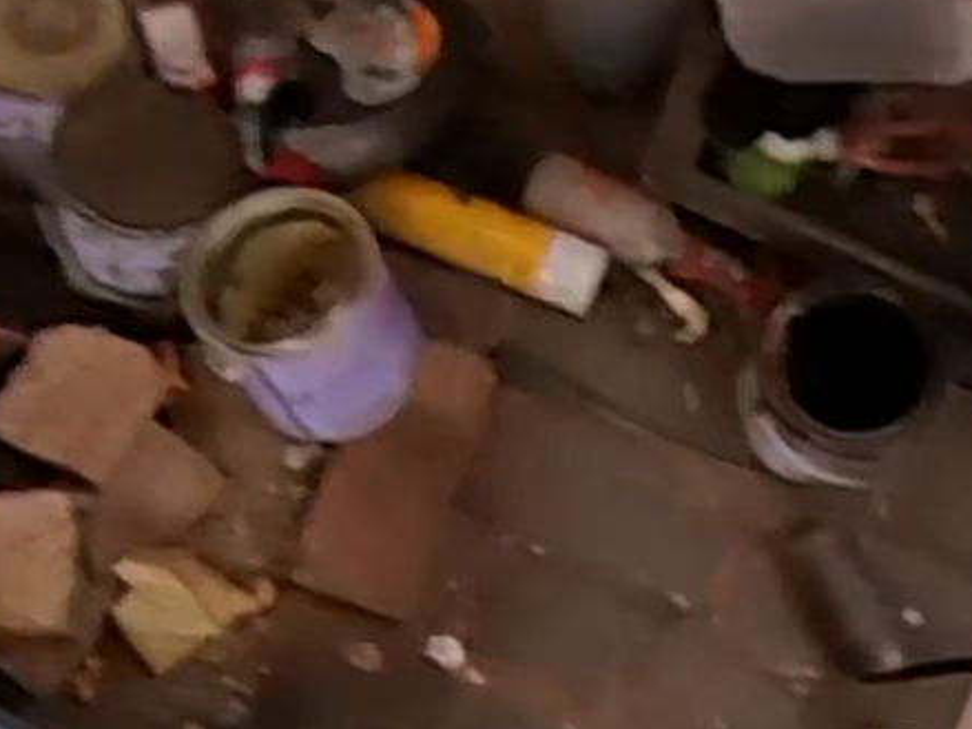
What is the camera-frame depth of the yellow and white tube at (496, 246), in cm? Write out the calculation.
Edge pixels: (358, 189), (602, 289)
Actual size across the line of sight ≈ 23.2 cm
Size in pixels = √((602 − 358)² + (289 − 189)²) = 264 px
Focal length ≈ 1630 px
Distance = focal length × actual size / size in pixels = 1630 × 23.2 / 264 = 143.2 cm
